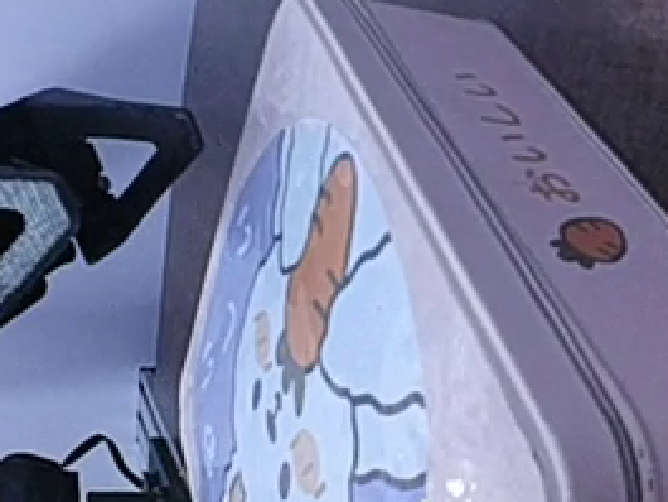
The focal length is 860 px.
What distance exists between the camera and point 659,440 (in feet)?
0.38

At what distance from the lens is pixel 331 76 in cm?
18.9

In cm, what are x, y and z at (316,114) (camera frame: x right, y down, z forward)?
(-0.4, -3.1, 19.6)

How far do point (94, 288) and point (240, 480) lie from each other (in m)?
0.54

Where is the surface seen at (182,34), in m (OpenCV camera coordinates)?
(-0.132, -0.185, 0.716)

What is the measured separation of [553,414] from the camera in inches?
4.49

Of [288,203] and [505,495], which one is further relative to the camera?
[288,203]

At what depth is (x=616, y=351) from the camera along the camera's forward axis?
12.8 centimetres

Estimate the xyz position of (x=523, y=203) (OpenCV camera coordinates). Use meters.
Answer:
(0.035, -0.009, 0.156)

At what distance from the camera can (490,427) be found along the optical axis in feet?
0.40

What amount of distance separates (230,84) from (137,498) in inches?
11.37

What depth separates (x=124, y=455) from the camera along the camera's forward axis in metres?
0.78

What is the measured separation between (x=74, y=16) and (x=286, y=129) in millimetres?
537

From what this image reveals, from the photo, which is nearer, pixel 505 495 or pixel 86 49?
pixel 505 495

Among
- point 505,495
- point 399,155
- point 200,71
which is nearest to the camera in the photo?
point 505,495

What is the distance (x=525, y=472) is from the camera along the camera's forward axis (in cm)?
11.2

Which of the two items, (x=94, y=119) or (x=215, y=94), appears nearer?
(x=94, y=119)

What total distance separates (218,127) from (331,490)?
412mm

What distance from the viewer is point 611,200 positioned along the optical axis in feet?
0.54

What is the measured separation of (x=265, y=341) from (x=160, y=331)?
20.30 inches

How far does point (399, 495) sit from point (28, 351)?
0.65 metres

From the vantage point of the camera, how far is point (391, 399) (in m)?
0.15

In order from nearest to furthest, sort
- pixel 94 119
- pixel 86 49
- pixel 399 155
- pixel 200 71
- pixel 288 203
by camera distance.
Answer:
pixel 399 155 → pixel 288 203 → pixel 94 119 → pixel 200 71 → pixel 86 49
